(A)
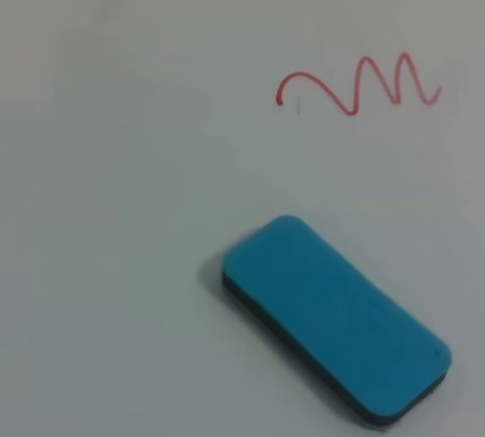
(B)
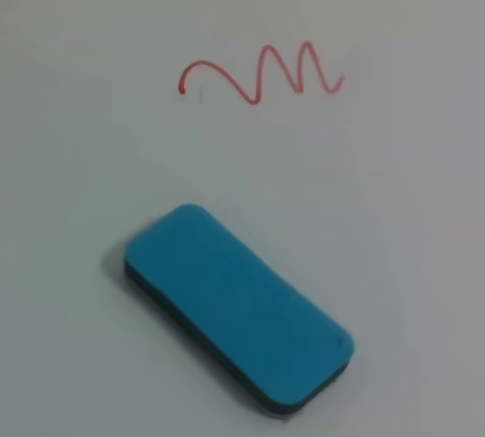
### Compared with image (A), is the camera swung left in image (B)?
no

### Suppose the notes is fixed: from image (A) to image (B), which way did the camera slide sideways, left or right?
right

